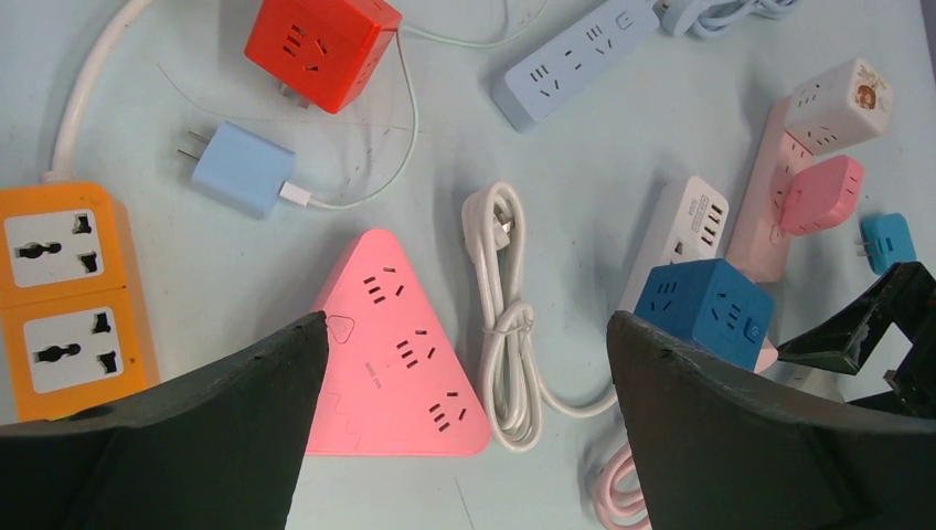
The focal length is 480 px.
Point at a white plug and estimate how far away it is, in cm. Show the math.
Pixel: (840, 110)
Endpoints: (822, 74), (855, 144)
Span in the image = √((855 - 822)² + (144 - 74)²) = 77 px
Actual span ≈ 7.0 cm
Distance = focal length × actual span / span in the image = 480 × 7.0 / 77 = 43.6 cm
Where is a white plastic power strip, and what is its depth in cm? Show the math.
Pixel: (551, 76)
Endpoints: (558, 34), (592, 79)
Span in the image = √((592 - 558)² + (79 - 34)²) = 56 px
Actual span ≈ 4.3 cm
Distance = focal length × actual span / span in the image = 480 × 4.3 / 56 = 36.9 cm
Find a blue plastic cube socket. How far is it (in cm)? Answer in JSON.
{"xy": [703, 303], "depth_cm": 29.2}
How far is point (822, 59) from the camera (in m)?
0.54
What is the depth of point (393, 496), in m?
0.29
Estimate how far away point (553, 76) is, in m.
0.36
